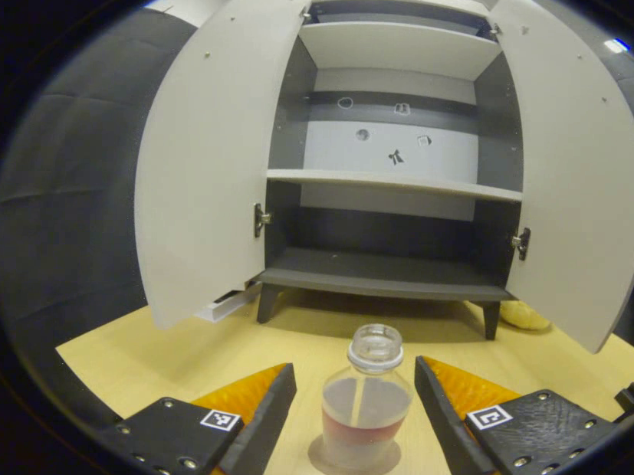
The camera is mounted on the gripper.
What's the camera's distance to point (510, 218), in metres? 0.366 metres
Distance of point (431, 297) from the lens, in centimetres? 37.4 centimetres
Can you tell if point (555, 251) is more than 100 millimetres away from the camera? yep
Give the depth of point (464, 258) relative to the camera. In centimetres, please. 58.7 centimetres
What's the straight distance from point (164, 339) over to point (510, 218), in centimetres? 73.9 centimetres
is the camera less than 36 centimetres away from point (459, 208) nope
